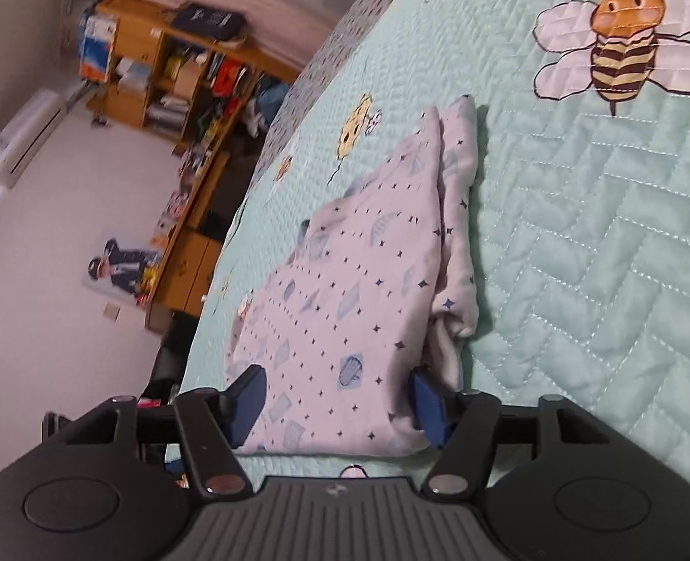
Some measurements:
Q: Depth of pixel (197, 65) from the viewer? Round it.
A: 2.05 m
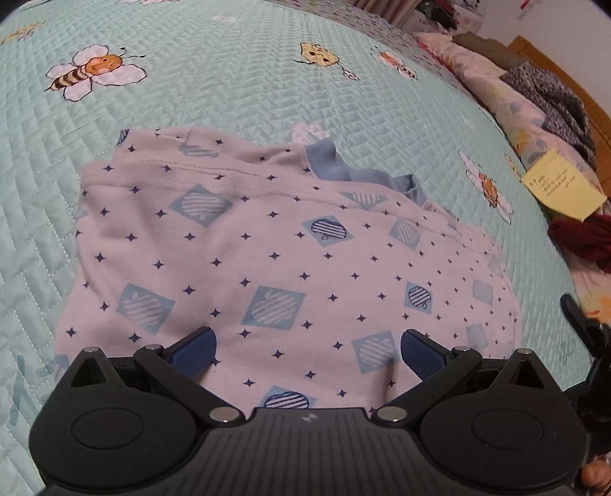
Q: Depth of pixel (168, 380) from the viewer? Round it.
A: 0.07 m
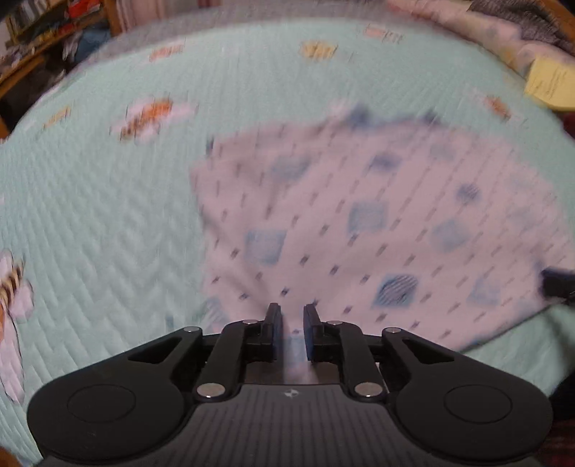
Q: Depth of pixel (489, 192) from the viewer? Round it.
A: 0.21 m
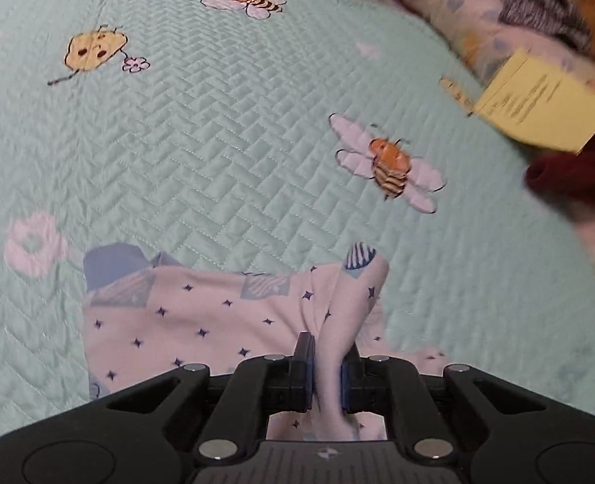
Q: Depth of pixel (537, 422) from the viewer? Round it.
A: 0.06 m
